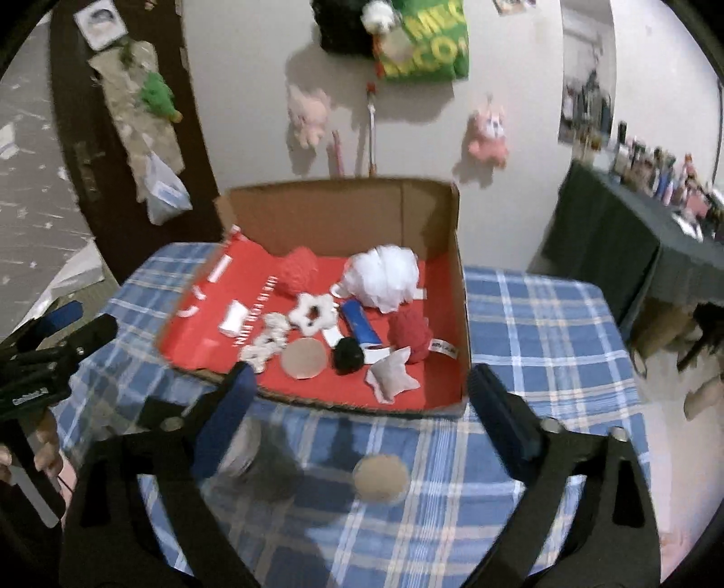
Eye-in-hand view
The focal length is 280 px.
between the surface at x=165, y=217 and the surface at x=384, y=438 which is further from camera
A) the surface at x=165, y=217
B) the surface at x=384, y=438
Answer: A)
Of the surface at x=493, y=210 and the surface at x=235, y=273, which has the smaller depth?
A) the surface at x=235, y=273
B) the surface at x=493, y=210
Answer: A)
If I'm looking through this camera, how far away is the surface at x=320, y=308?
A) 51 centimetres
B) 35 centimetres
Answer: B)
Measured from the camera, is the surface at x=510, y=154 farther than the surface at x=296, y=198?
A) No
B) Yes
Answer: B)
